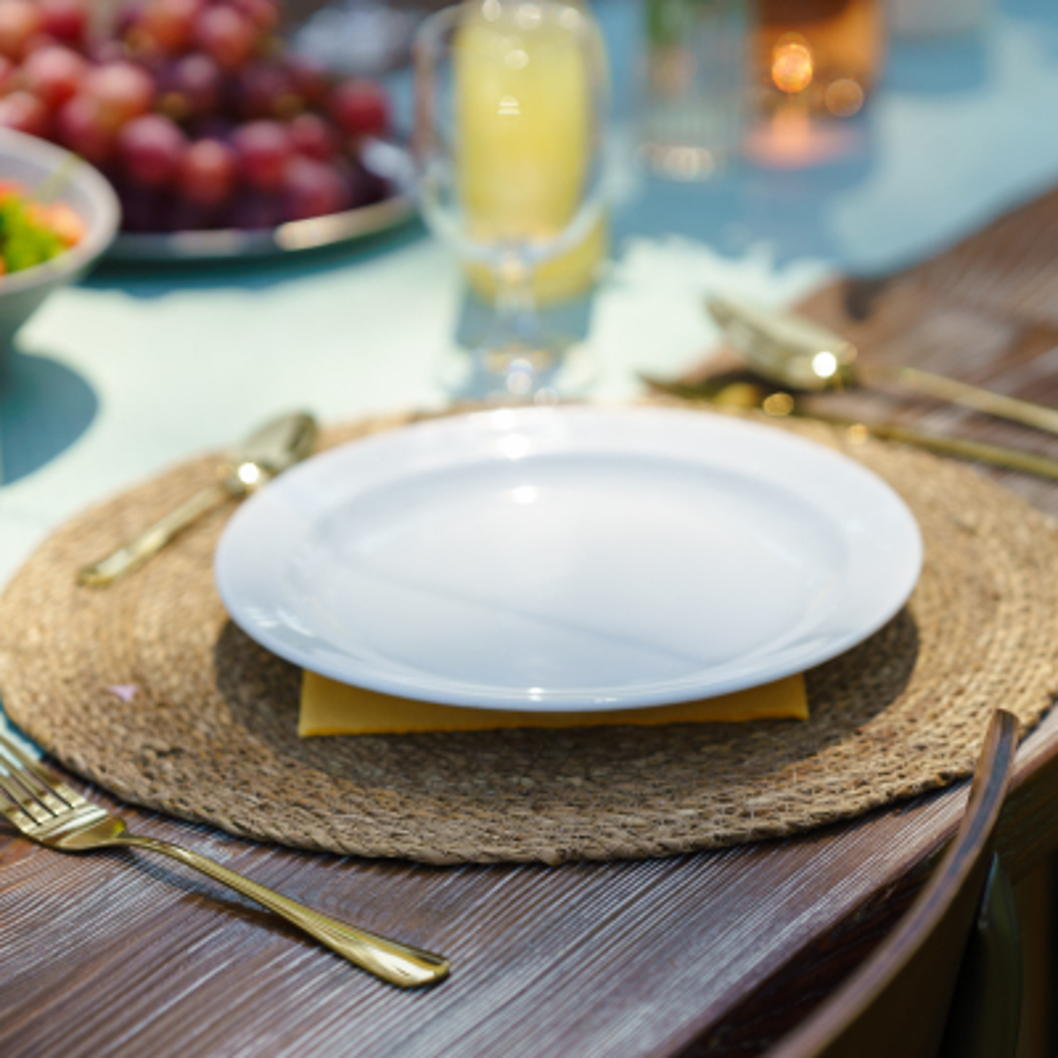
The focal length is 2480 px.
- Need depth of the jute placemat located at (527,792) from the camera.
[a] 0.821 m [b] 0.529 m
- a
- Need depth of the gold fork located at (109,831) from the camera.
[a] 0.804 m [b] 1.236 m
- a
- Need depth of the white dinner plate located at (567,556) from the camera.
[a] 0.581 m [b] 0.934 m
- b
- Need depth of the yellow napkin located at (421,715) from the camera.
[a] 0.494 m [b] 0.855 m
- b
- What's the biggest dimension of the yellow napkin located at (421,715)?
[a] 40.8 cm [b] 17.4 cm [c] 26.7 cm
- b
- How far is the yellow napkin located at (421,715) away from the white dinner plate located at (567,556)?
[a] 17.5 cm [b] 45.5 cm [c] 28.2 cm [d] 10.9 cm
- d
